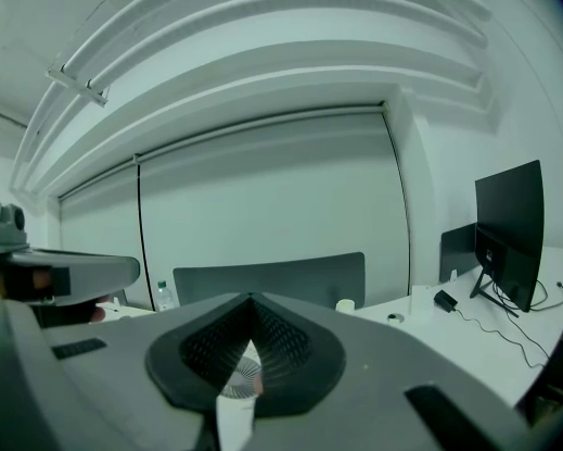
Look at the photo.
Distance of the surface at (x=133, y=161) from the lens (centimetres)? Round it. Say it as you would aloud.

Eighty-six centimetres

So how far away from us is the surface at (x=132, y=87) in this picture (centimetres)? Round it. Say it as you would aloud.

Fifty-seven centimetres

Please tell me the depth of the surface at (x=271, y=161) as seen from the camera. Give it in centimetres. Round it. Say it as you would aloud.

Eighty-six centimetres

